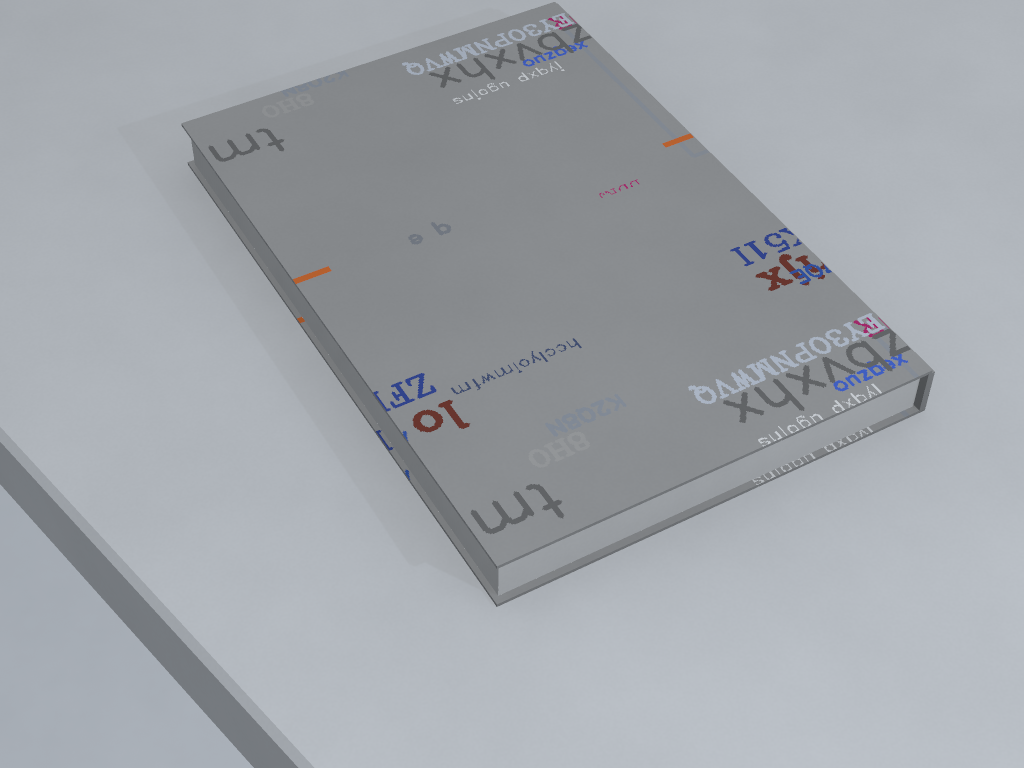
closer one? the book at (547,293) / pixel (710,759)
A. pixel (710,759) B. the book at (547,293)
A
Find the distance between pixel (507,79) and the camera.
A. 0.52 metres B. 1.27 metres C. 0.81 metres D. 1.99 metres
A
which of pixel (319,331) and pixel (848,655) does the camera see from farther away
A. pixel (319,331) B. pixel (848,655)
A
